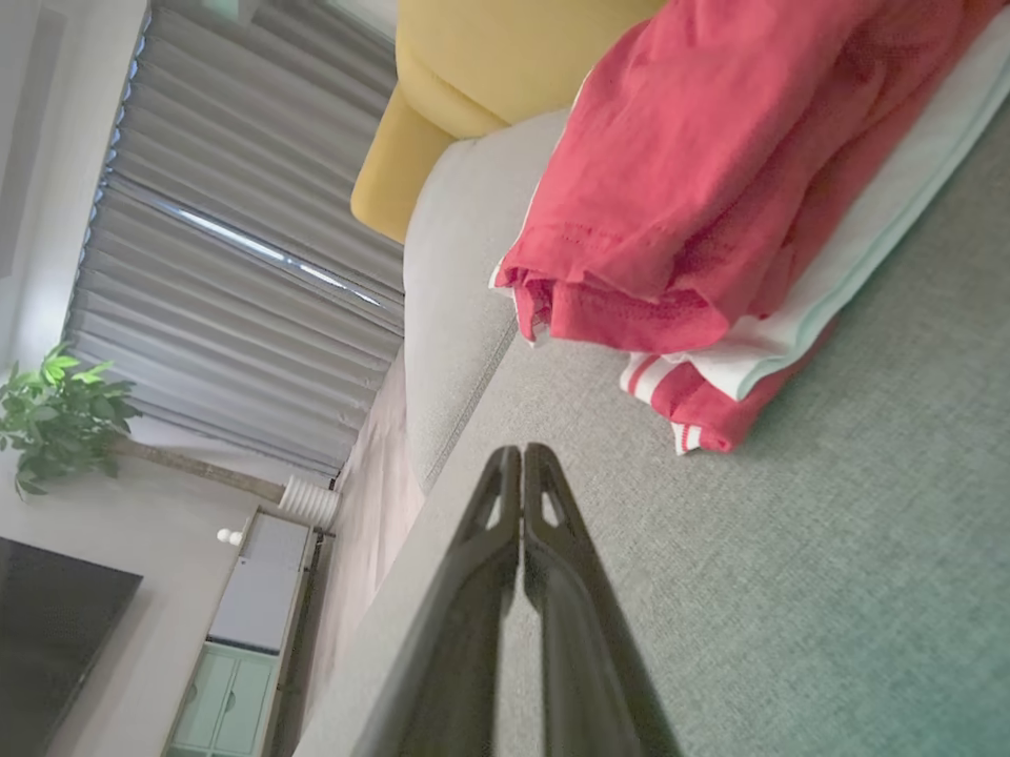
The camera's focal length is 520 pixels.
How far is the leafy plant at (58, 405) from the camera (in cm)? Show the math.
True size ≈ 68.3 cm
Opposite edges: (46, 356), (75, 472)
Size in the image = √((75 − 46)² + (472 − 356)²) = 120 px
Distance = focal length × true size / size in the image = 520 × 68.3 / 120 = 296.0 cm
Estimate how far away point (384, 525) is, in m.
2.178
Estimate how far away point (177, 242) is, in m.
3.284
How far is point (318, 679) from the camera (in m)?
2.189
